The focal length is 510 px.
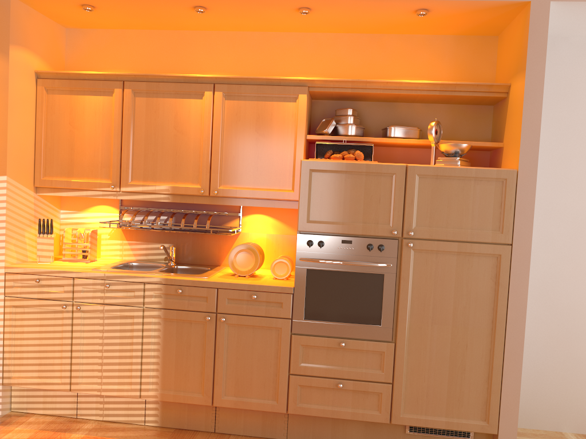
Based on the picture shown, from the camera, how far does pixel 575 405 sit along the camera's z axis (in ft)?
11.1

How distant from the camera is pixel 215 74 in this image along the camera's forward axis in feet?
11.6

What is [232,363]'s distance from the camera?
9.89ft

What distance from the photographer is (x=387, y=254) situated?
2878mm

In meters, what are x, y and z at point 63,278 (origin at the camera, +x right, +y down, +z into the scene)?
(-1.40, 0.36, 3.10)

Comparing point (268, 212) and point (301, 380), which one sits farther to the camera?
point (268, 212)

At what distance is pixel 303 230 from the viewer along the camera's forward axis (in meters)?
2.92

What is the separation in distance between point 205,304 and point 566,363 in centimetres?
241

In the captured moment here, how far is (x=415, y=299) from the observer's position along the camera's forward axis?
2.88 m

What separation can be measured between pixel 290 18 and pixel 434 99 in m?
1.05

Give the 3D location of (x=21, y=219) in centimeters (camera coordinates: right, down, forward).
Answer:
(-175, 0, 327)

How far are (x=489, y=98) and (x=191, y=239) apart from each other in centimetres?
218

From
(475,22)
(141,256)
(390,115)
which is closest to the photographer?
(475,22)

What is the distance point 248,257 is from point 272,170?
0.58 metres

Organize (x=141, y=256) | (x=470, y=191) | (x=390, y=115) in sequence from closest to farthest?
1. (x=470, y=191)
2. (x=390, y=115)
3. (x=141, y=256)

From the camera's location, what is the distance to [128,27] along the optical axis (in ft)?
11.6

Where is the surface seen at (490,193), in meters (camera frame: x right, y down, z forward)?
(1.09, -0.14, 2.81)

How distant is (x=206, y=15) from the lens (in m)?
3.22

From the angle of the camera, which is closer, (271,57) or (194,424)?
(194,424)

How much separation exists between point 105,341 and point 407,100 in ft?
8.02

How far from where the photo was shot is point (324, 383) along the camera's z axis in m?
2.95

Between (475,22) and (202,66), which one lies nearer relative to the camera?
(475,22)

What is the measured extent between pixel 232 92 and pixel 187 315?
1.40 m
